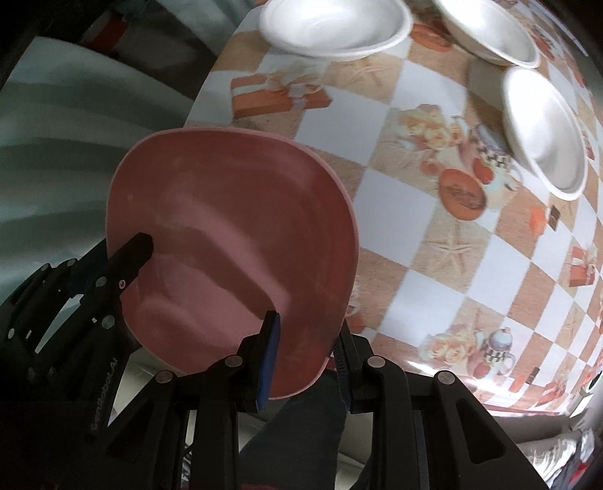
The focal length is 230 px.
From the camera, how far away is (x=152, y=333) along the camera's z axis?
0.13 m

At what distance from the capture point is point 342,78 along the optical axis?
17.5 centimetres

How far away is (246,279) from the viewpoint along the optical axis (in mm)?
130

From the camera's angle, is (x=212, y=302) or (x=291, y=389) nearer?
(x=291, y=389)

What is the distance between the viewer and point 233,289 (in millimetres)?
133

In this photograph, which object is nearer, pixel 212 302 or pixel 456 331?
pixel 212 302

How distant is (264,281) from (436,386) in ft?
0.33

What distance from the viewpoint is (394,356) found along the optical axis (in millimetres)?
215

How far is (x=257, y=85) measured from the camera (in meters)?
0.19

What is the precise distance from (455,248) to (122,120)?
61.9 centimetres

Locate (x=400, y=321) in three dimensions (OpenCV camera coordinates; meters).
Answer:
(0.098, 0.069, 0.207)

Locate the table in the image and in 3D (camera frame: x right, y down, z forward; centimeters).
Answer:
(433, 234), at (12.0, -1.6, 18.7)

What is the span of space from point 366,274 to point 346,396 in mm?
147

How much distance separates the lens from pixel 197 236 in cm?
12.8

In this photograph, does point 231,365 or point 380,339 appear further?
point 380,339

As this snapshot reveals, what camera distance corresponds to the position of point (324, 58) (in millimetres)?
173

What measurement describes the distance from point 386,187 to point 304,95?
0.388 ft

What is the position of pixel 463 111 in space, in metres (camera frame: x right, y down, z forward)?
(0.161, -0.140, 0.155)
